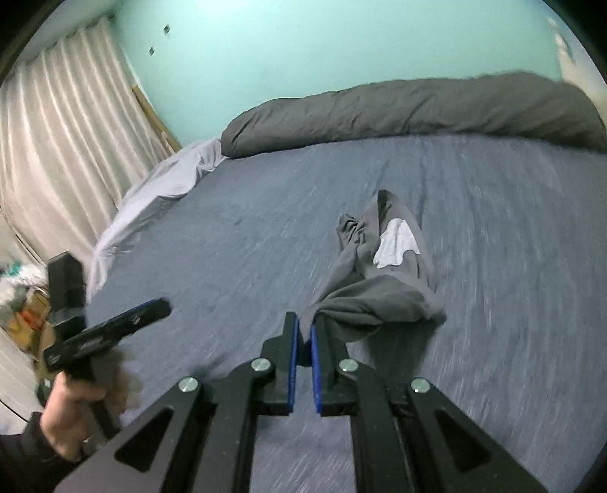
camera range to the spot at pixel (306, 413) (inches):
9.8
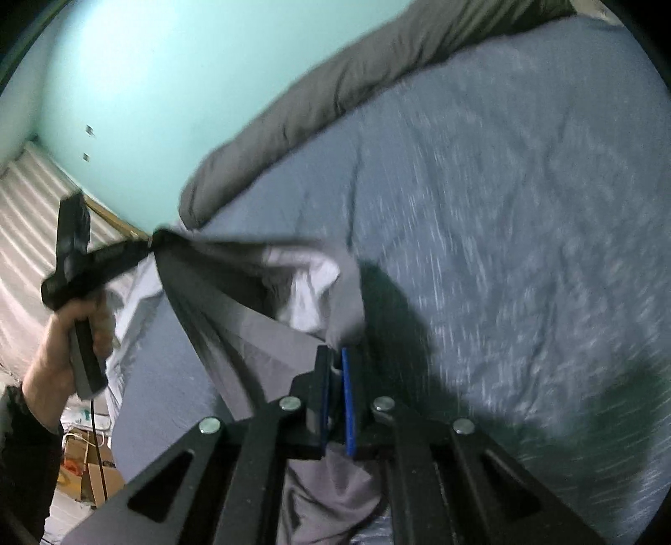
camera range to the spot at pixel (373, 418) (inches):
3.0
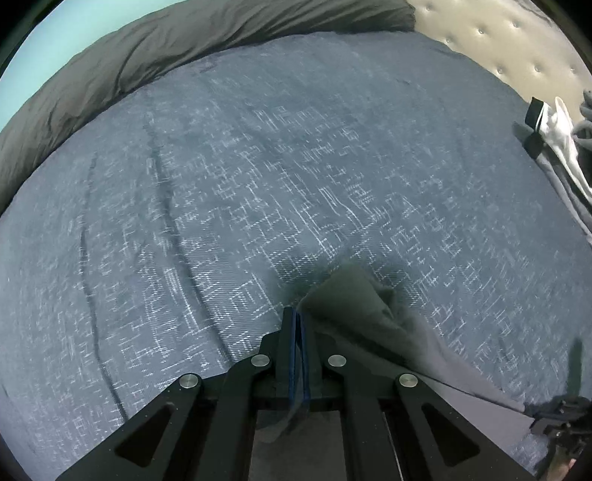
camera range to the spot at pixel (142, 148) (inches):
9.3
